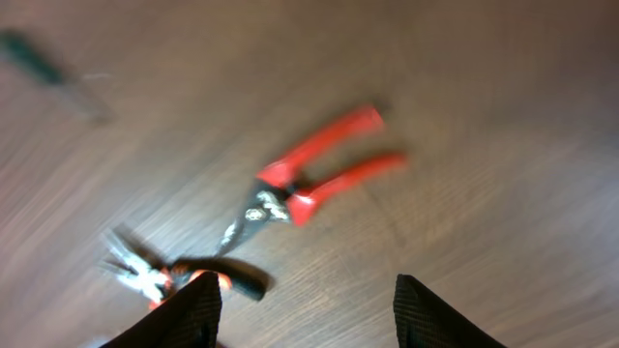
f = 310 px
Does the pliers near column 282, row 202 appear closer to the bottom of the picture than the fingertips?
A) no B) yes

A

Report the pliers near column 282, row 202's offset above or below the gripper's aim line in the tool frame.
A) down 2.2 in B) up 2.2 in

A

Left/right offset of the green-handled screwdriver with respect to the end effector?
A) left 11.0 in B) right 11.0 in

A

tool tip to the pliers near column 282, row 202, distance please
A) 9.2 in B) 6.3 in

B

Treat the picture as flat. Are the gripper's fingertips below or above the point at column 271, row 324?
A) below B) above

B

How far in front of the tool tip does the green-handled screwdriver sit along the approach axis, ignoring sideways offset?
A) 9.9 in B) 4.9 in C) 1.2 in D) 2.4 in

A

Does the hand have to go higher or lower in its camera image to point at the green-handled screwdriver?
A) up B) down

A

